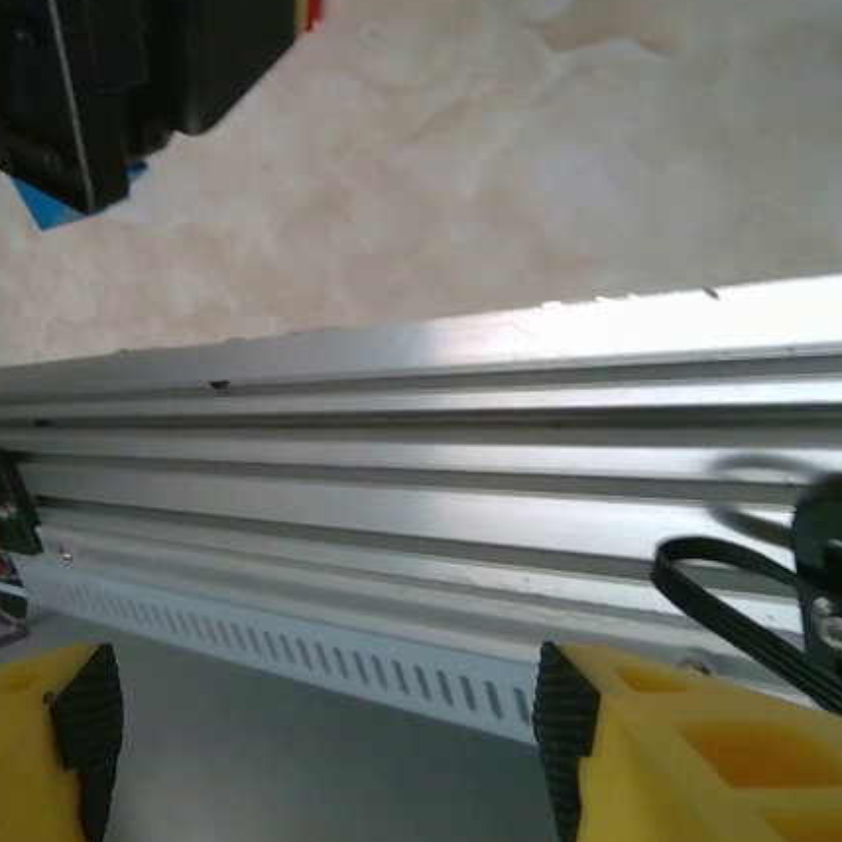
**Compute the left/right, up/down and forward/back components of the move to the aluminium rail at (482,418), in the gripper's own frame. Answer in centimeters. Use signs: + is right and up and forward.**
(5.3, -5.0, 16.1)

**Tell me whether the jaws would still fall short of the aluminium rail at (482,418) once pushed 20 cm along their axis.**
No

